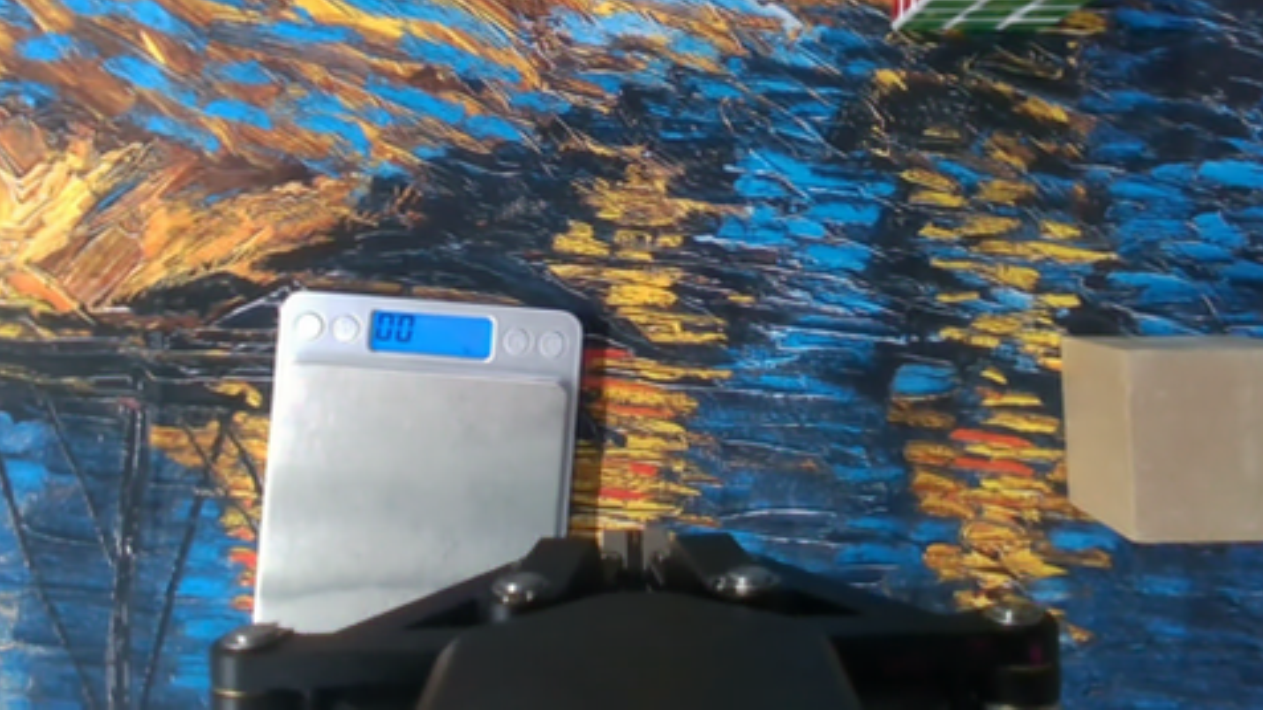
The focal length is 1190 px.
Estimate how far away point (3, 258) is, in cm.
42.7
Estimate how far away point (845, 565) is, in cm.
42.0
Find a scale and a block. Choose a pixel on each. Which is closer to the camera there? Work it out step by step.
Scale: at (422, 388), depth ≈ 41.2 cm
Block: at (1192, 409), depth ≈ 36.2 cm
Compare the depths: 36.2 < 41.2
Closer: block
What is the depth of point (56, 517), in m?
0.424
